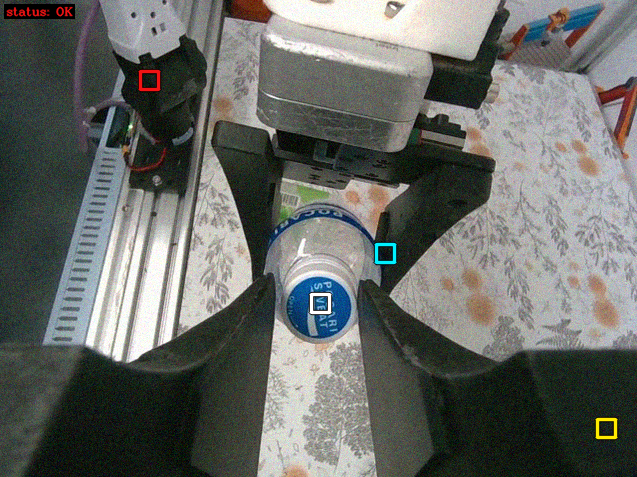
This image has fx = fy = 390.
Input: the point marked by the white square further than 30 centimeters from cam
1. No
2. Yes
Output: 1. No
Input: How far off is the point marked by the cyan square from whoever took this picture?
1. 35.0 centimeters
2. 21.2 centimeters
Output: 2. 21.2 centimeters
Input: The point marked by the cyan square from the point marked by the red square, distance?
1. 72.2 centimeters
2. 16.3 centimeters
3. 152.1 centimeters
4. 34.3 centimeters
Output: 4. 34.3 centimeters
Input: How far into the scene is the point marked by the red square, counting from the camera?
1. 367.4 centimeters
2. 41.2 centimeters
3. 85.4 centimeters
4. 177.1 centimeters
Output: 2. 41.2 centimeters
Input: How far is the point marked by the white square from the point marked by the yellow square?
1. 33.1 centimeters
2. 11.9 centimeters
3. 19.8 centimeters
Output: 2. 11.9 centimeters
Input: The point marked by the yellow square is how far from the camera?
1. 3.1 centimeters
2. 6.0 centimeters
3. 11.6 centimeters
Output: 1. 3.1 centimeters
